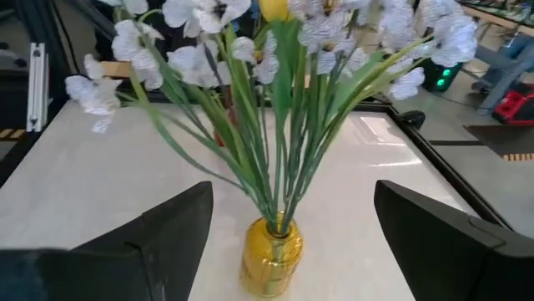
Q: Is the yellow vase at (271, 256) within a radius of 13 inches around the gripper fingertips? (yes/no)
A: yes
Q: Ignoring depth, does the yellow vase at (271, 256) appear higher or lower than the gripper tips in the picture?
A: lower
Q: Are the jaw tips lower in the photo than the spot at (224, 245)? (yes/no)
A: no
